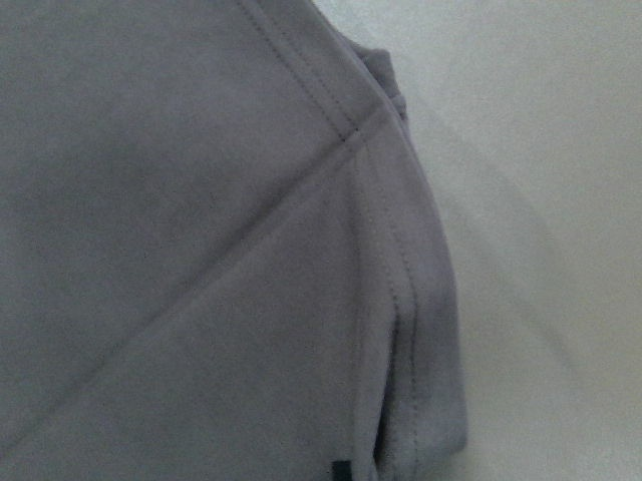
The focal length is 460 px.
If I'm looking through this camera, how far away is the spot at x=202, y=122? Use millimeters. 178 millimeters
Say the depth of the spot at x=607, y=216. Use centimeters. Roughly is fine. 17 centimeters
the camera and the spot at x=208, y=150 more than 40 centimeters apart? nope
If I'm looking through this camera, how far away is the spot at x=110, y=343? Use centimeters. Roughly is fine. 17 centimeters
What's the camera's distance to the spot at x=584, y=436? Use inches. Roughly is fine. 6 inches
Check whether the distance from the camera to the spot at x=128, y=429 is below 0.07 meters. nope
